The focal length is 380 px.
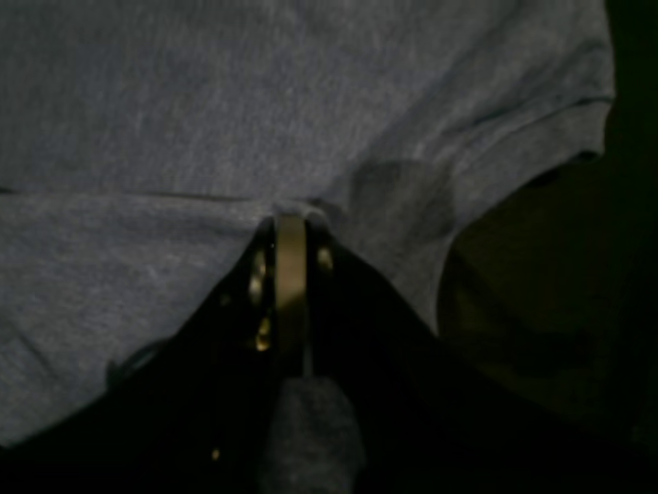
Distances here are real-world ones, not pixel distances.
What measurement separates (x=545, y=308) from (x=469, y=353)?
40 millimetres

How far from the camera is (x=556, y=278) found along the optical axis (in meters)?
0.178

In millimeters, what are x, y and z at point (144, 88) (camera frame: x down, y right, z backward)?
(-75, -88, -171)

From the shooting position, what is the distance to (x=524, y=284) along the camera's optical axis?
0.579ft

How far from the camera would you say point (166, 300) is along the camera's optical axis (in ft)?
0.491

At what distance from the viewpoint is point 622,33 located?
7.59 inches

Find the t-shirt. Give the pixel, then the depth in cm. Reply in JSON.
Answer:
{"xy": [133, 137], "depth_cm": 16.9}

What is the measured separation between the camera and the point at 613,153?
0.611 ft

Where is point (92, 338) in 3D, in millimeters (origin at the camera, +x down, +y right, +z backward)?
(37, -97, -146)

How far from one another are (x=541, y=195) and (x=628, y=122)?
0.188 ft

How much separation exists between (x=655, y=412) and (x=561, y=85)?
5.84 inches

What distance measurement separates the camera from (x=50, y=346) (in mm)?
142

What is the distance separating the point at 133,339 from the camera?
14.9cm

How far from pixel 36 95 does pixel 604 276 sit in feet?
0.909

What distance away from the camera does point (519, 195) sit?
179mm
